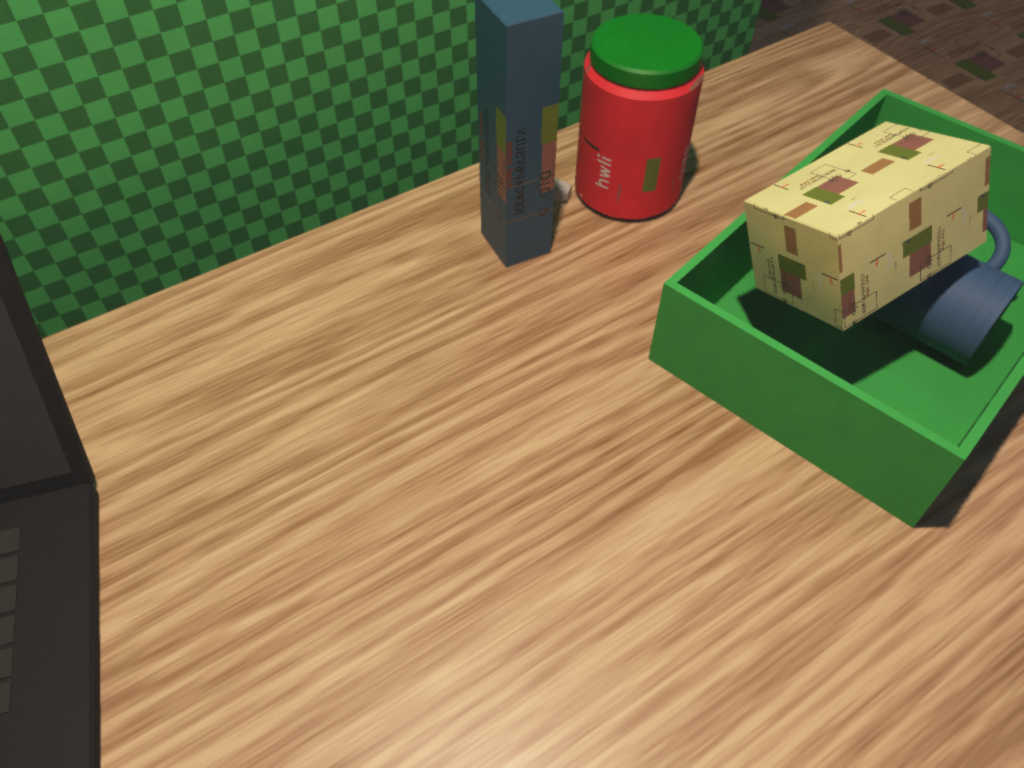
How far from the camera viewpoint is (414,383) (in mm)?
585

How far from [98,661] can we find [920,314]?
1.800 feet

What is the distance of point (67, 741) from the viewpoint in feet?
1.397

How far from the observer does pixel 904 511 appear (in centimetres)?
51.4

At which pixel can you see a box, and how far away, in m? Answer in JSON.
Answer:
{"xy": [869, 221], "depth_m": 0.482}

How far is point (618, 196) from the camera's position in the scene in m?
0.670

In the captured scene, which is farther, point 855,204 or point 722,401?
point 722,401

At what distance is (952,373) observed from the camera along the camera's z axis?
0.590 metres

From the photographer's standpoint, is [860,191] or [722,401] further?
[722,401]

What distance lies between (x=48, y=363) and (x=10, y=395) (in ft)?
0.091

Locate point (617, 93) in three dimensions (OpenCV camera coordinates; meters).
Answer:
(0.075, -0.207, 0.604)

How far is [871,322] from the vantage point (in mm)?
620

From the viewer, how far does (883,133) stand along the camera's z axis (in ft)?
1.807

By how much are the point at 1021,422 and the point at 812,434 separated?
158mm

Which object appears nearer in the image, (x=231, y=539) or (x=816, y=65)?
(x=231, y=539)

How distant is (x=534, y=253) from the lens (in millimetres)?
660

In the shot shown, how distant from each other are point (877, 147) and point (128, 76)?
20.75 inches

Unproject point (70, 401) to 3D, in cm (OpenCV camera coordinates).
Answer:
(-29.8, 1.2, 57.4)
